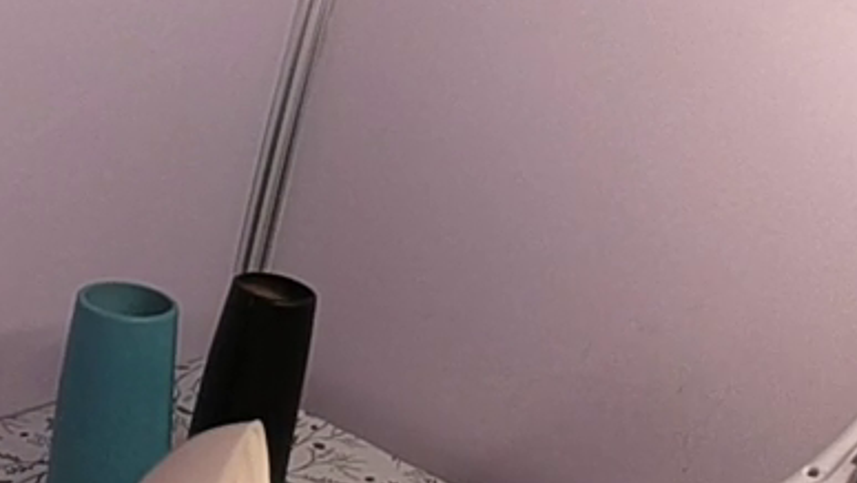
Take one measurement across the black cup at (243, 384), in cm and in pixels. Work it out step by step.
True span ≈ 8.3 cm
Edges: (202, 377), (300, 396)
Span in the image = sqrt((300 - 202)^2 + (396 - 377)^2) = 100 px
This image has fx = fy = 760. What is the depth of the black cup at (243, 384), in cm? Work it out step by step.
Distance = focal length * true span / span in the image = 760 * 8.3 / 100 = 63.1 cm
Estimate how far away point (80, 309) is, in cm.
47.9
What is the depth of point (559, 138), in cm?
76.0
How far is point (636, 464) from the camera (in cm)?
75.4
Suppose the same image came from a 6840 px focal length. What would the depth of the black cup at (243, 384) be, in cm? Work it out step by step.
Distance = focal length * true span / span in the image = 6840 * 8.3 / 100 = 567.7 cm
